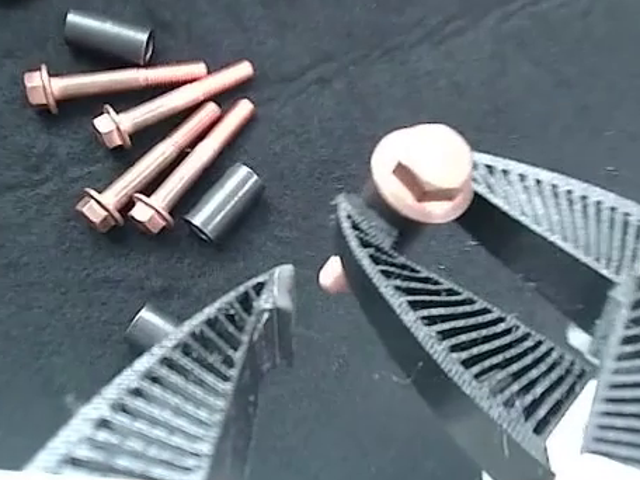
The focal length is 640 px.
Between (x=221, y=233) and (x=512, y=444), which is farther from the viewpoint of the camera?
(x=221, y=233)

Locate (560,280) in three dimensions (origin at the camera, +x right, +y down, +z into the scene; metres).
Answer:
(0.051, 0.008, 0.134)

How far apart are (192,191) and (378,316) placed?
17.4 centimetres

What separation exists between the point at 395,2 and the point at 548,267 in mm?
210

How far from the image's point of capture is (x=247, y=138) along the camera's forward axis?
0.284 m

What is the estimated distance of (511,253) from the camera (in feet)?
0.458

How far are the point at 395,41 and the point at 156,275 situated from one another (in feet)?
0.509

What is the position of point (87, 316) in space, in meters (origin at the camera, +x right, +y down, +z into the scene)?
(-0.093, 0.031, 0.264)

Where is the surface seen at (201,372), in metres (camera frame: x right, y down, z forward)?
(-0.018, 0.021, 0.102)

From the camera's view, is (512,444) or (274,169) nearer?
(512,444)

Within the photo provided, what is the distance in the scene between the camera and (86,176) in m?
0.271

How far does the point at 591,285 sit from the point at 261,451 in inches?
7.03

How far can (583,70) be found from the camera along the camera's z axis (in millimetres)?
318

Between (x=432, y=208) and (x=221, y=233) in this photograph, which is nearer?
(x=432, y=208)

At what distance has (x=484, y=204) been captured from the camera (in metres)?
0.136

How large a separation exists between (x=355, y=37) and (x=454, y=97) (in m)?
0.056

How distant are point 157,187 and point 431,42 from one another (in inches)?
5.82

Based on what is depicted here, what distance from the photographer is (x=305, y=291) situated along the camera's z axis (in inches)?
11.00

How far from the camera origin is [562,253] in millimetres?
129

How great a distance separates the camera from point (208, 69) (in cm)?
28.4

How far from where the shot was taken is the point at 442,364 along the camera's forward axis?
107 mm
